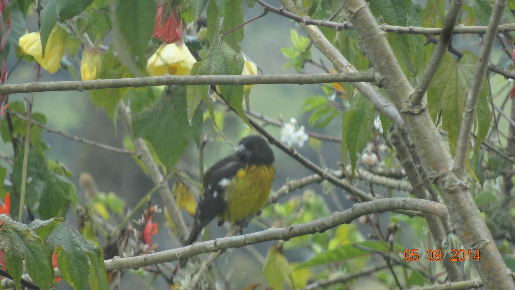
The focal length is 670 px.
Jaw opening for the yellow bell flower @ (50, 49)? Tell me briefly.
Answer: Edge to edge, the yellow bell flower @ (50, 49) spans 4.8 centimeters.
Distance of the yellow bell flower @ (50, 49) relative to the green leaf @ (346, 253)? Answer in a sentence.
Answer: A straight line from the green leaf @ (346, 253) to the yellow bell flower @ (50, 49) would be 49.6 centimeters long.
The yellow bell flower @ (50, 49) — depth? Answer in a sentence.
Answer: Along the camera's viewing axis, the yellow bell flower @ (50, 49) is 71.9 centimeters out.
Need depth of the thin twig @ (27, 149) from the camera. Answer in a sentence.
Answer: The distance between the camera and the thin twig @ (27, 149) comes out to 76.2 centimeters.
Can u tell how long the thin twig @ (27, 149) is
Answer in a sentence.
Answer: Measured end to end, the thin twig @ (27, 149) is approximately 18.0 centimeters.
